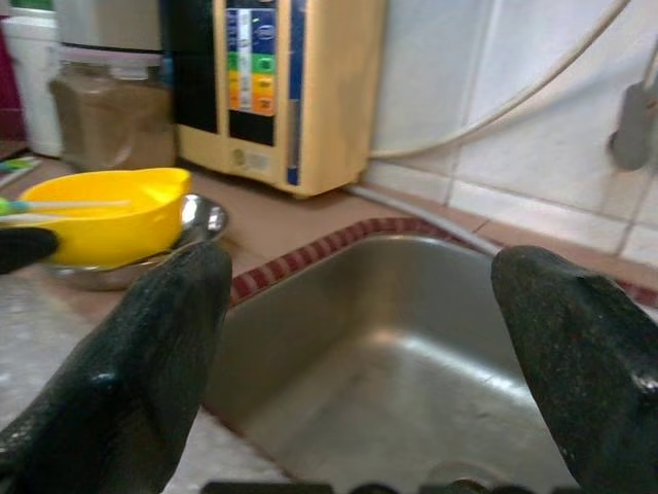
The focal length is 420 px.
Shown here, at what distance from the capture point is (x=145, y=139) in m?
0.488

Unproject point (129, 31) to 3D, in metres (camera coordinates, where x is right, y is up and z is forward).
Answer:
(-0.224, 0.237, 0.466)

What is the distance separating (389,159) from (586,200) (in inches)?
9.07

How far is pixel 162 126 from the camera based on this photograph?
49.8 centimetres

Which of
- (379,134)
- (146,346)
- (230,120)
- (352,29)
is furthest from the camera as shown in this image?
(379,134)

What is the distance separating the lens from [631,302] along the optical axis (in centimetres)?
6.8

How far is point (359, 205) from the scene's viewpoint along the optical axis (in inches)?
19.22

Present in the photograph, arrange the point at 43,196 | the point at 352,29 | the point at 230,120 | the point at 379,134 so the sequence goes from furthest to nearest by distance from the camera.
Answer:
the point at 379,134
the point at 230,120
the point at 352,29
the point at 43,196

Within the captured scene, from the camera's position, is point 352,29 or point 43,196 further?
point 352,29

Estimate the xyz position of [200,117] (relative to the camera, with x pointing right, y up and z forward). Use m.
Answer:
(-0.149, 0.146, 0.489)

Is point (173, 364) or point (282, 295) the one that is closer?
point (173, 364)

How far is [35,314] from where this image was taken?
0.179 metres

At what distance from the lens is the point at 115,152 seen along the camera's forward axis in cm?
47.1

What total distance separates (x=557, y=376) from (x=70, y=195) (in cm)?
35.3

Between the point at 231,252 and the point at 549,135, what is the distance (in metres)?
0.342

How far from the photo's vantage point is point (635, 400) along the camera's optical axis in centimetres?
5.8

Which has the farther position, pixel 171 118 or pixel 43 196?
pixel 171 118

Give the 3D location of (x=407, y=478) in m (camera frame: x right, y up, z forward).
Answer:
(0.068, -0.198, 0.344)

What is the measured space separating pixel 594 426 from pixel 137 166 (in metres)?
0.517

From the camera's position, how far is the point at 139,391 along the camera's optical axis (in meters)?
0.060

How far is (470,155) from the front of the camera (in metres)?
0.479

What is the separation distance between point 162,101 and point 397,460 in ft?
1.506

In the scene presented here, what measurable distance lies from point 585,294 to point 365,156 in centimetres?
47.6
